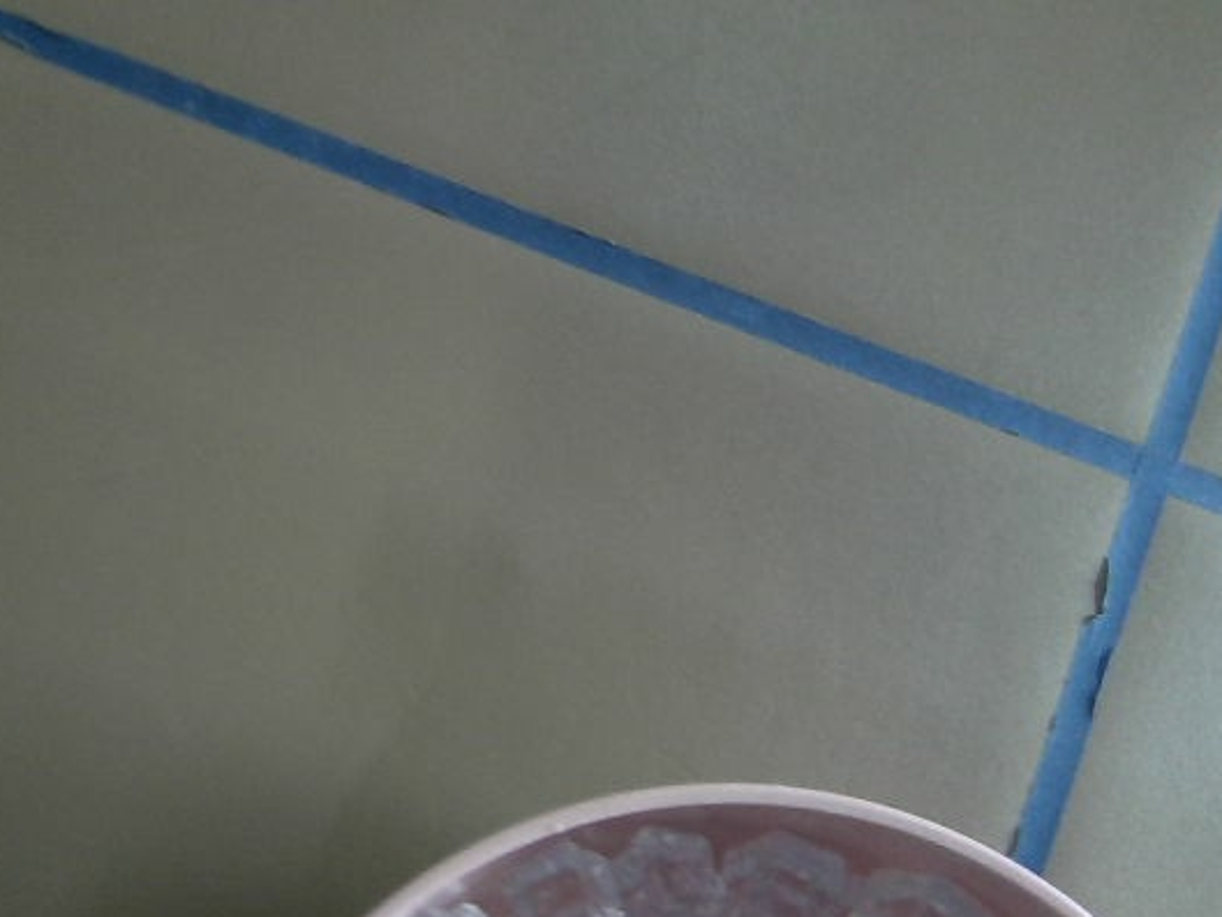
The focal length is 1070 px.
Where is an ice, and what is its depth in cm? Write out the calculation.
Position in the image: (673, 890)
Edge pixels: (625, 900), (718, 873)
Apparent size = √((718 - 625)² + (900 - 873)²) = 97 px
Physical size ≈ 2.2 cm
Depth = focal length × physical size / apparent size = 1070 × 2.2 / 97 = 24.3 cm
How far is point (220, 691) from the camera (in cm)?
29.2
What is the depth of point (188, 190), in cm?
30.4
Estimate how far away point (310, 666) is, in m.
0.29
